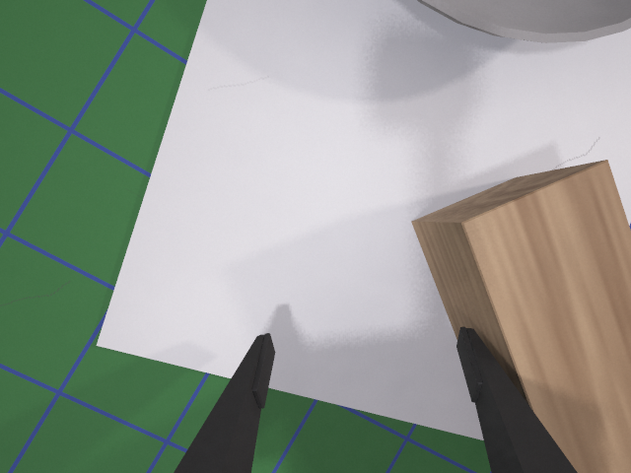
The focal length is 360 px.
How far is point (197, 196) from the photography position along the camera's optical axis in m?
0.15

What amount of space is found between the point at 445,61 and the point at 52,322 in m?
0.18

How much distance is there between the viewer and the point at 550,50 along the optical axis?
0.15 meters

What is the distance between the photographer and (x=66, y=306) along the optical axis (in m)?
0.15

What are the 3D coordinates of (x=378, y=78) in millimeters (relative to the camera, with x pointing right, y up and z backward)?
(26, 64, -146)

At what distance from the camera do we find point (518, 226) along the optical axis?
10.1cm

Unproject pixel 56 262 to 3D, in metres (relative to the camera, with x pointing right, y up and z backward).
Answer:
(-0.096, -0.010, -0.148)

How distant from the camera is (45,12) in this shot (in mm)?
144

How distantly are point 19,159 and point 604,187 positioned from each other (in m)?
0.20

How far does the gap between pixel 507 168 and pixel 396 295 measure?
7.3 cm

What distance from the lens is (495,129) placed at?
0.15 metres

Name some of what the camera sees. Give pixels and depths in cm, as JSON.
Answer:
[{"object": "block", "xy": [567, 315], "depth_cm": 10.3}]

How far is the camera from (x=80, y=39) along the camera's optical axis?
14.5 centimetres

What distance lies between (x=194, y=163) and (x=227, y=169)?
12 millimetres

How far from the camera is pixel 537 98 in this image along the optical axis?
149 millimetres
